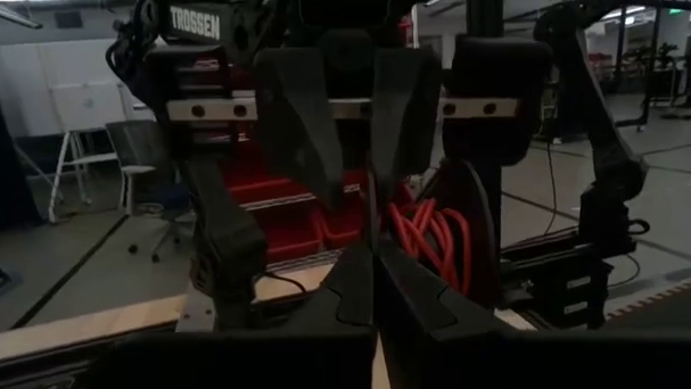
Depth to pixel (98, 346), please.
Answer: 0.48 m
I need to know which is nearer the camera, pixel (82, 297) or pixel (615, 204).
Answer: pixel (615, 204)
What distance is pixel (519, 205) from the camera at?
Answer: 3.19 m
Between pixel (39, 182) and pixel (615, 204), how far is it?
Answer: 5.15 m
